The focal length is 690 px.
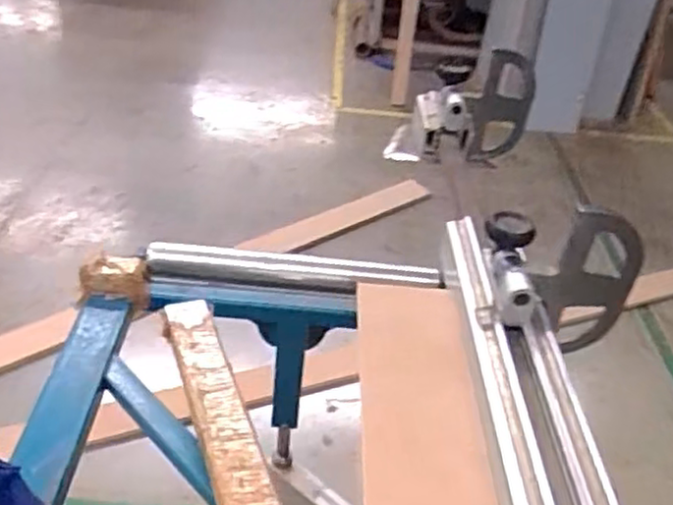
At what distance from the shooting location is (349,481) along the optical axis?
5.352 feet

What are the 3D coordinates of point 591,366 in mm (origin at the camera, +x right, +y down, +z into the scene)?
(740, 332, 2043)

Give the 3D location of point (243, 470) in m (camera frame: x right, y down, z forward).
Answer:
(-0.089, 0.207, 0.656)

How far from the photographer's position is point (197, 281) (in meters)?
0.926

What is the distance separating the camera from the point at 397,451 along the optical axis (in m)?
0.692

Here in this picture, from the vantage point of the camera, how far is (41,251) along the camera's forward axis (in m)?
2.309

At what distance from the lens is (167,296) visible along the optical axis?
899 millimetres

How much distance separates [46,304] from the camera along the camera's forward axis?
212.6cm

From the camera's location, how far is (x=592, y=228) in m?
0.725

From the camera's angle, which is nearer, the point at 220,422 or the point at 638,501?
the point at 220,422

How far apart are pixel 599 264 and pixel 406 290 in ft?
0.767

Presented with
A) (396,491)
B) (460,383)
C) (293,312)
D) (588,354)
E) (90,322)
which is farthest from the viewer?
(588,354)

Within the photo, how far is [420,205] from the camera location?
9.187 feet

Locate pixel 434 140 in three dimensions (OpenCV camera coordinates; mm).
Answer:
(168, -193, 1200)

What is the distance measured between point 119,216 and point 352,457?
1.352 metres

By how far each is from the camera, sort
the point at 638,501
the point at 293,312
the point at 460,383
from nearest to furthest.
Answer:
the point at 460,383, the point at 293,312, the point at 638,501

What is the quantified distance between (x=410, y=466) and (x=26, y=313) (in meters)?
1.804

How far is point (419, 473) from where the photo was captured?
2.220ft

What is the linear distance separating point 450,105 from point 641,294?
152.9 centimetres

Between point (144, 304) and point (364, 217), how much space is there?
66.24 inches

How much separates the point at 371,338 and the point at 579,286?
0.781ft

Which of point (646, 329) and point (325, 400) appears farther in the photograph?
point (646, 329)

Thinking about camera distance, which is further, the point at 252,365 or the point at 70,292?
the point at 70,292
